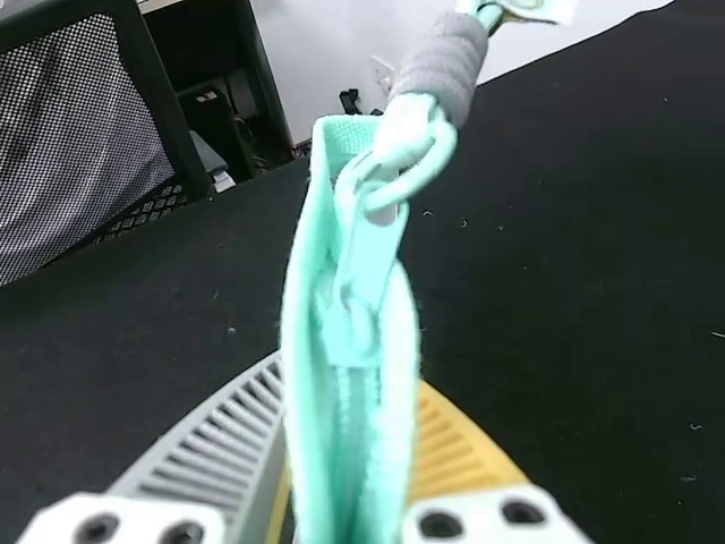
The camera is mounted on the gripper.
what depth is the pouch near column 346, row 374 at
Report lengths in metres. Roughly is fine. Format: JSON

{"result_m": 0.10}

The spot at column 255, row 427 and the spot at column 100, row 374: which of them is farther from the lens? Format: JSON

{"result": "spot at column 100, row 374"}

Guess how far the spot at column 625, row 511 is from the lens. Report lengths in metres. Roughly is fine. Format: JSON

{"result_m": 0.25}

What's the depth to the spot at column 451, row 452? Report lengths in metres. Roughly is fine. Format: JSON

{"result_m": 0.09}

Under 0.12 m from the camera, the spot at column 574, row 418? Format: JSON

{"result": false}

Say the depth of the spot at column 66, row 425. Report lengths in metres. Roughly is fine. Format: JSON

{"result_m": 0.35}

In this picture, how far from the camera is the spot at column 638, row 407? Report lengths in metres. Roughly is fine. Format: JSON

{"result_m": 0.29}

